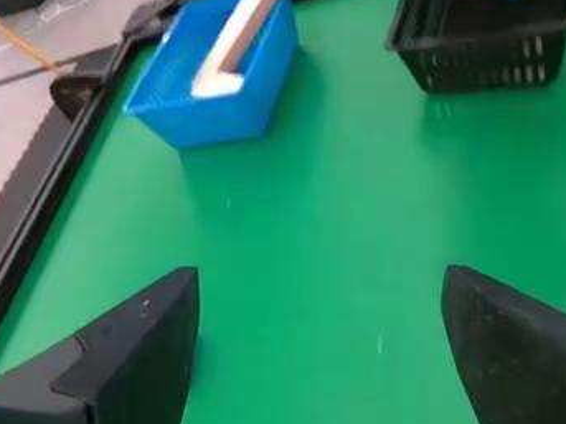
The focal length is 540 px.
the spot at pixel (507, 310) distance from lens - 0.08 m.
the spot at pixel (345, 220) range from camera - 0.34 m.
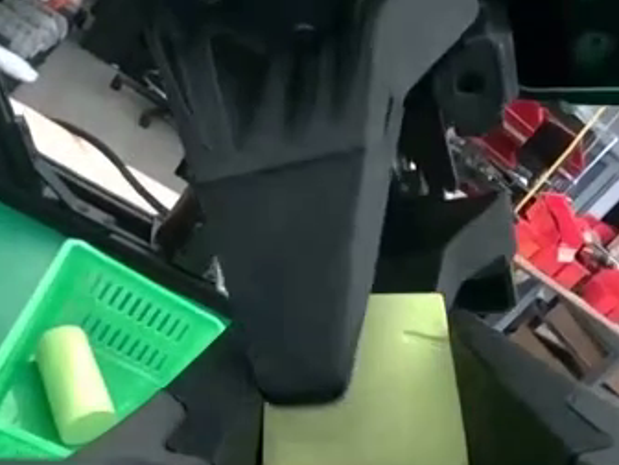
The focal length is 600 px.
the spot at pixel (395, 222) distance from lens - 0.14 m.
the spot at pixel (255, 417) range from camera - 0.08 m.
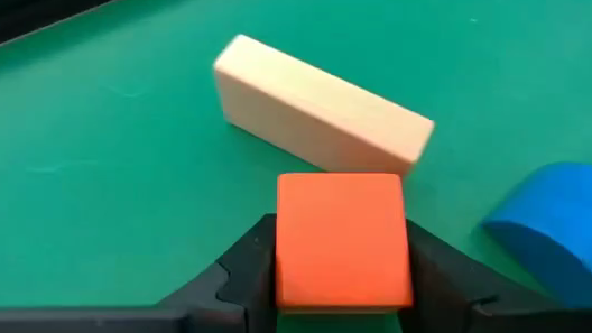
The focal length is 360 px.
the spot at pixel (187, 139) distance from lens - 0.12 m.
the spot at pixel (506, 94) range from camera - 0.13 m.
